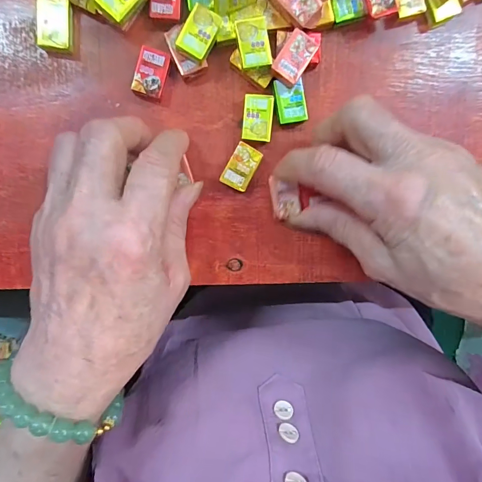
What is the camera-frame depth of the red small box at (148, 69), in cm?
19.5
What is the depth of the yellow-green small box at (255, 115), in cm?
20.0
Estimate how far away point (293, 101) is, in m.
0.196
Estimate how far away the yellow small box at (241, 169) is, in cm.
20.5
